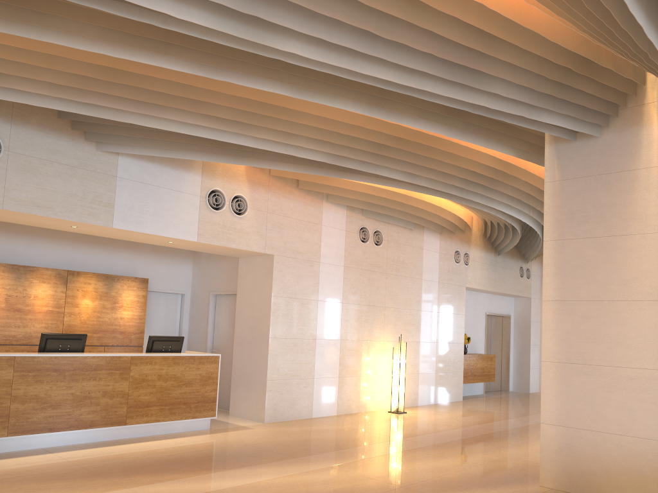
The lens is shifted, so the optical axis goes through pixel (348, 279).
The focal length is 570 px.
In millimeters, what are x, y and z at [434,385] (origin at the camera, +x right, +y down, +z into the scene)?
(1829, 2260, 12125)

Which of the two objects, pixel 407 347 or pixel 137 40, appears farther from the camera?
pixel 407 347

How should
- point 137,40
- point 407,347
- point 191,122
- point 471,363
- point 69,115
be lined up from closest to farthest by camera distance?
point 137,40 → point 191,122 → point 69,115 → point 407,347 → point 471,363

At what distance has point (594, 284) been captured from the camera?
558 cm

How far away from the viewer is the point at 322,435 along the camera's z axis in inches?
312

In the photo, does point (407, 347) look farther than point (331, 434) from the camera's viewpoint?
Yes

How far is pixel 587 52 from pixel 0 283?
26.0 ft

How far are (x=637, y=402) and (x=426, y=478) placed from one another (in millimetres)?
2153

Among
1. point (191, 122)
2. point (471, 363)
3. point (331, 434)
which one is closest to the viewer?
point (191, 122)

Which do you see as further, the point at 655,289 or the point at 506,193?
the point at 506,193

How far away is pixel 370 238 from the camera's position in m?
10.7

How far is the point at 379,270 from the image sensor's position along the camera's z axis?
1084 cm

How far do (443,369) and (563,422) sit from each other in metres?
6.77

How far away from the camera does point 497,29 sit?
4479mm

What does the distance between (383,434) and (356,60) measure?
215 inches

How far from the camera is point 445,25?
172 inches

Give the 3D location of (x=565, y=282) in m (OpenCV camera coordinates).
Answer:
(2.19, 0.03, 5.77)

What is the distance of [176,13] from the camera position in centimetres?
380

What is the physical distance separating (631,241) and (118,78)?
514cm

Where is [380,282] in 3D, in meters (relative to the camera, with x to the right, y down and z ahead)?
(0.61, 0.06, 10.87)

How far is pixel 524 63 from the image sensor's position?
4.81 m

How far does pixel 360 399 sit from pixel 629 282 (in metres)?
5.96

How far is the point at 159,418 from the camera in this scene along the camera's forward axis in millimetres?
7410
